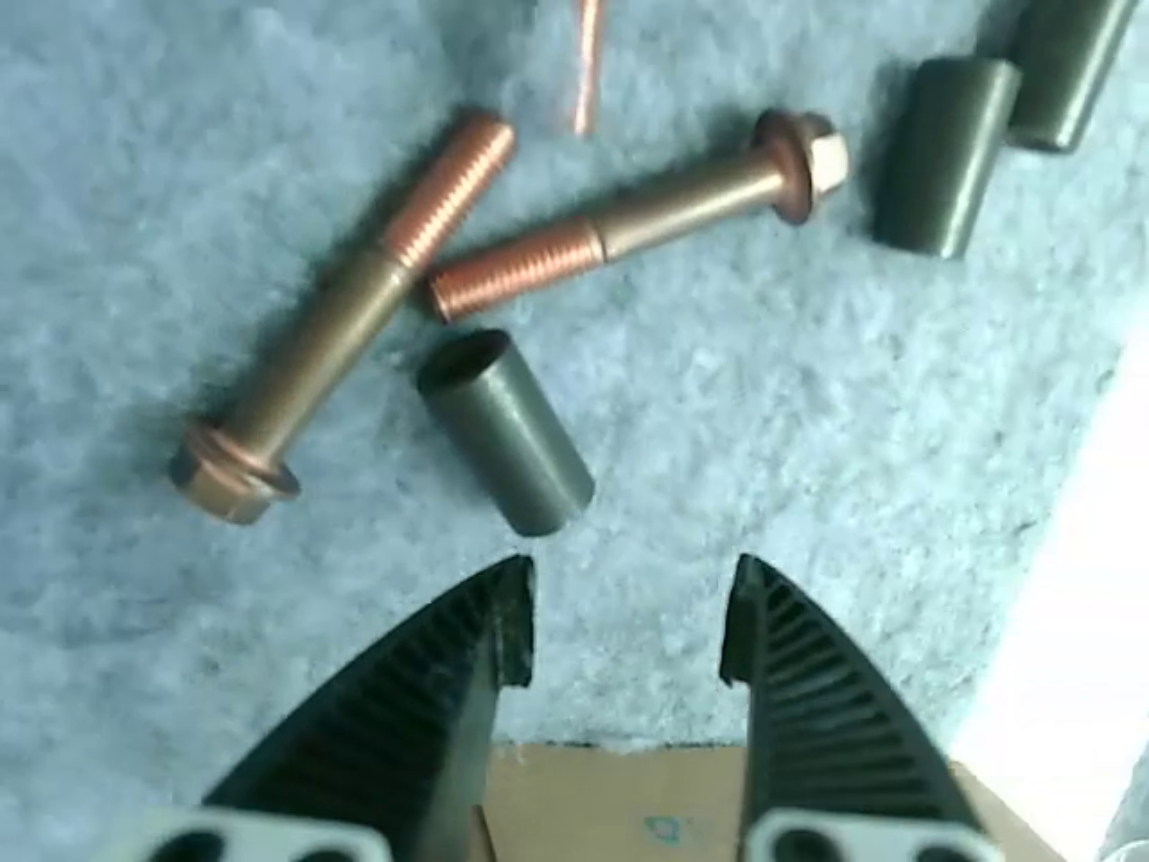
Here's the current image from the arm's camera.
Query: real length of the black sleeve?
Options: 185 mm | 84 mm | 39 mm | 404 mm
Result: 39 mm
Query: Not the length, the width: how wide is the black sleeve? I need it in millimetres.
Result: 17 mm
